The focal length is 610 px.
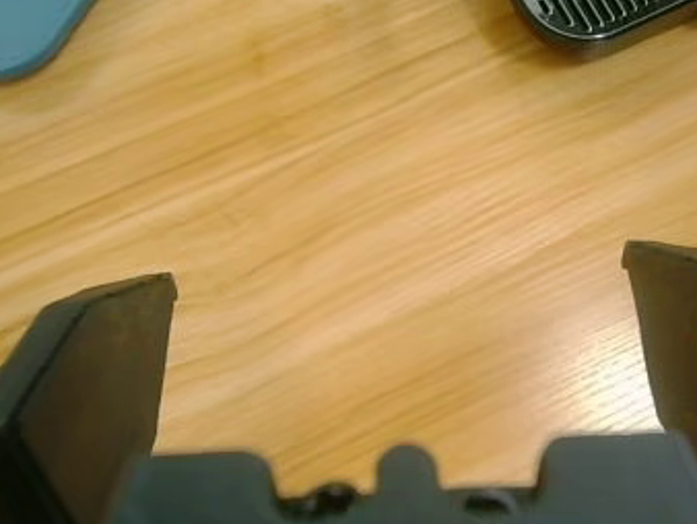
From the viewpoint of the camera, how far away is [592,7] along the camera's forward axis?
0.938ft

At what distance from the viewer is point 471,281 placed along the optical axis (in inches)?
11.06

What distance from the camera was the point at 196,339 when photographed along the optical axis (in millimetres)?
279

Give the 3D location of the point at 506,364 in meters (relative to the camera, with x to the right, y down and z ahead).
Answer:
(0.072, 0.046, 0.270)

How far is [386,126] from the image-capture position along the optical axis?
302 millimetres

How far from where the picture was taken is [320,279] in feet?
0.931

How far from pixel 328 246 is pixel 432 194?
5.5 cm

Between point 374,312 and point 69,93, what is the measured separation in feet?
0.589

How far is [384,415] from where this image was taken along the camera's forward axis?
0.267 m

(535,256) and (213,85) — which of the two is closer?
(535,256)

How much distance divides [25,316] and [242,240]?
3.98 inches

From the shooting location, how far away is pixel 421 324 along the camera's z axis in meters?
0.277

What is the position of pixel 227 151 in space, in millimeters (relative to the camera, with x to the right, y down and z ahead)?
(-57, -52, 301)

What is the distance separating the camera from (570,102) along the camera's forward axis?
30.2 centimetres

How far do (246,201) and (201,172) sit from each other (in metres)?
0.026

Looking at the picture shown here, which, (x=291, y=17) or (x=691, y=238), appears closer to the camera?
(x=691, y=238)

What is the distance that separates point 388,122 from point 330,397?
134 mm

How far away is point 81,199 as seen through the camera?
0.298 m

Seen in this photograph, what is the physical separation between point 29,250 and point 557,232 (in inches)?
9.59

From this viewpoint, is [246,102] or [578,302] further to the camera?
[246,102]

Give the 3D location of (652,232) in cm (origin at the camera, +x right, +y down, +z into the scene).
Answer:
(14.5, -1.4, 28.3)
